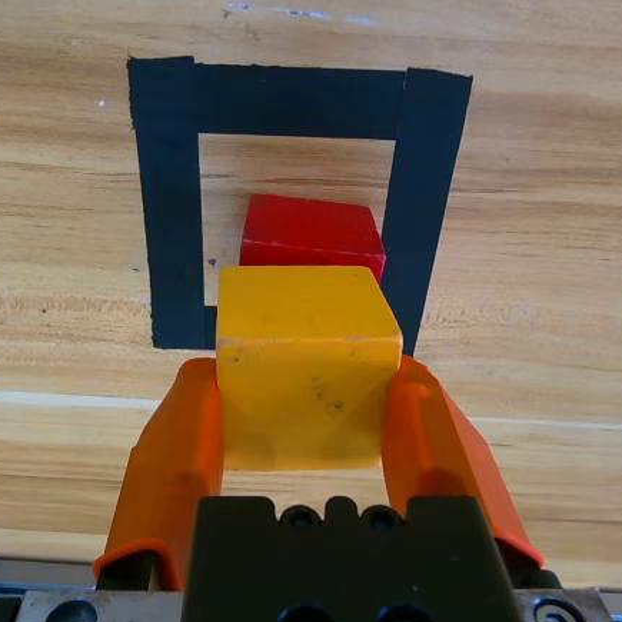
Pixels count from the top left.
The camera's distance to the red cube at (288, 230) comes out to 6 in.
